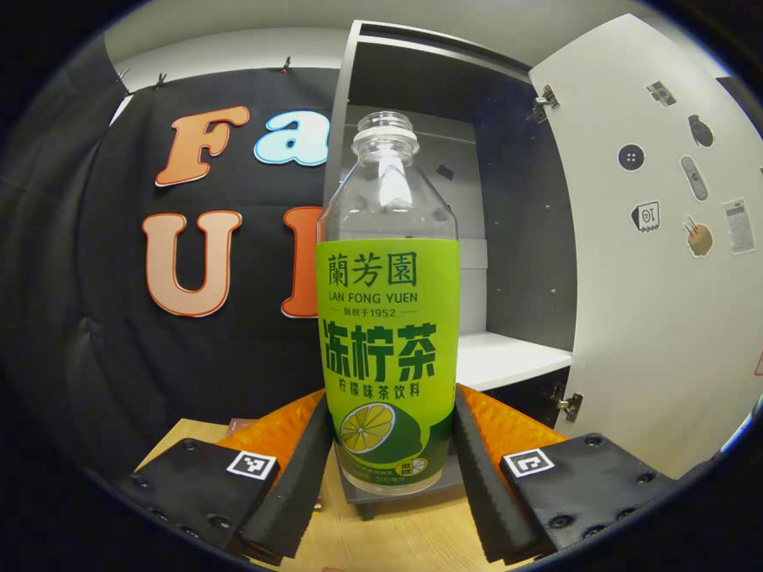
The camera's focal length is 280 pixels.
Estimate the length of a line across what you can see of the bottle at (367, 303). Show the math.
True span ≈ 5.2 cm
Edges: (318, 303), (458, 303)
Span in the image = 458 - 318 = 140 px
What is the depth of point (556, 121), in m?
0.346
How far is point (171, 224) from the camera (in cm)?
57.5
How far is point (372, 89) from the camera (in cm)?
50.1
